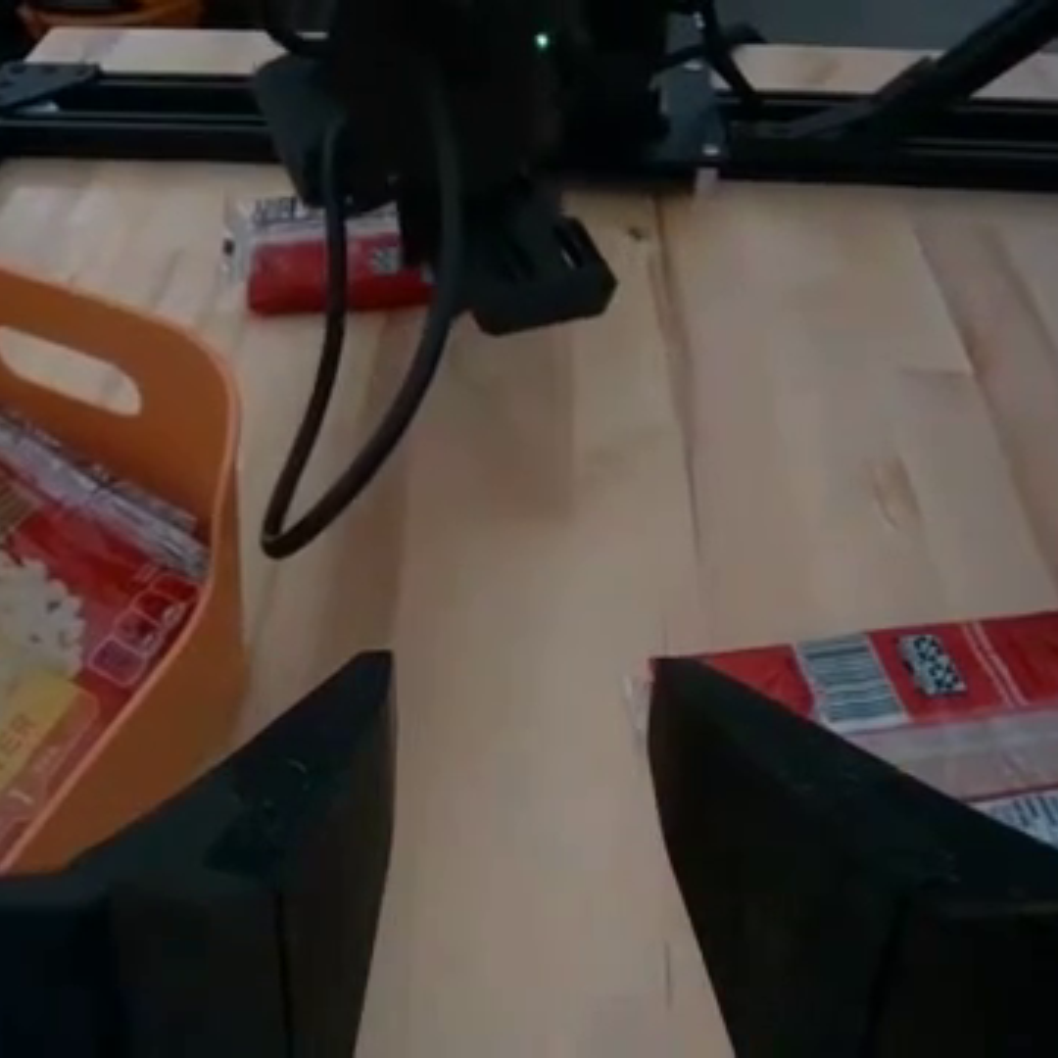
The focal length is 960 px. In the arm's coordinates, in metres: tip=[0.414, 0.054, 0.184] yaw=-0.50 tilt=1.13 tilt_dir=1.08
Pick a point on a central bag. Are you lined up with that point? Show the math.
Central bag: pixel (988, 721)
Going straight down, the gripper lands: below the image
Gap right in the image ≈ 0.161 m
Gap up in the image ≈ 0.110 m
Image right, in the arm's axes = (cos(yaw), sin(yaw)) = (cos(-0.50), sin(-0.50)) = (0.878, -0.479)
Image up, in the arm's axes = (-sin(yaw), cos(yaw)) = (0.479, 0.878)
Move = gap right · image right + gap up · image up = 0.161 · (0.878, -0.479) + 0.110 · (0.479, 0.878) = (0.194, 0.019) m
Target = tip + move = (0.414, 0.054) + (0.194, 0.019) = (0.608, 0.073) m
Distance to move = √(0.194² + 0.019²) = 0.195 m
Lined up (within 0.02 m)? 0.195 ≥ 0.02, so no
